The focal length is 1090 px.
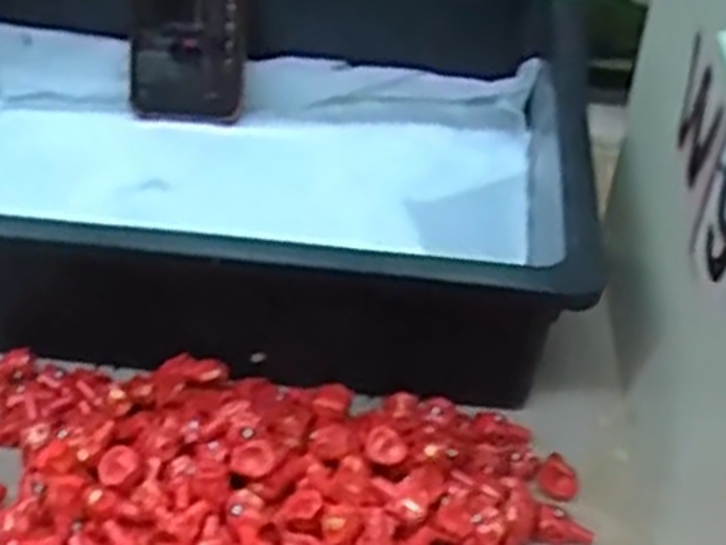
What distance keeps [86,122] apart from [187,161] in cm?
8.6

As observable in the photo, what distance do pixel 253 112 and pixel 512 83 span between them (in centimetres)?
17.0

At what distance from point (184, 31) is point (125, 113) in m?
0.068

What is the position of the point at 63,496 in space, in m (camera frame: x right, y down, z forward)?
(-0.123, 0.092, 0.433)

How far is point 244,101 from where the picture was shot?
723 millimetres

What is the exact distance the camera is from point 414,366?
1.725ft

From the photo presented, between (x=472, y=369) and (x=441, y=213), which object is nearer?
(x=472, y=369)

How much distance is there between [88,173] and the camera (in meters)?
0.649

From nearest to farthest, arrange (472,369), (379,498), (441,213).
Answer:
(379,498)
(472,369)
(441,213)

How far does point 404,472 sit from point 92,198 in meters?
0.271

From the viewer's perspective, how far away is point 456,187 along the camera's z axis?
2.184 ft

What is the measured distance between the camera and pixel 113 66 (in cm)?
72.5

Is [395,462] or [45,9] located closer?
[395,462]

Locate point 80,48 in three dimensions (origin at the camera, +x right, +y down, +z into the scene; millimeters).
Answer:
(-191, -152, 729)

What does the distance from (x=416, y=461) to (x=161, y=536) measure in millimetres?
114

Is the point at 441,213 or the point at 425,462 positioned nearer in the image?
the point at 425,462

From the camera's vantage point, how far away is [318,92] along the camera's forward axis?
72.3 cm

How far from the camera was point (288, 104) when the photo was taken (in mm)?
721

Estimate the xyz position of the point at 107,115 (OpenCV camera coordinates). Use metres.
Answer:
(-0.170, -0.105, 0.714)

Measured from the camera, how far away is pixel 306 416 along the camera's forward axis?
0.489 meters

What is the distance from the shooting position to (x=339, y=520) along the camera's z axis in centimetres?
42.5

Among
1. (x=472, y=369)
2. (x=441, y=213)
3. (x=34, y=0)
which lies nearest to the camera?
(x=472, y=369)

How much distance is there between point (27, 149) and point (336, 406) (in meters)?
0.304
